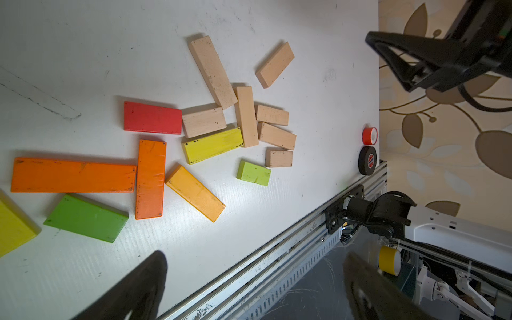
how wide the red block at column 152, row 118 is, in centimeters? Just the number.
Answer:
3.0
How much distance separates the camera from the long orange block at column 74, row 175, in centimeters? Just the number.
Answer:
17.4
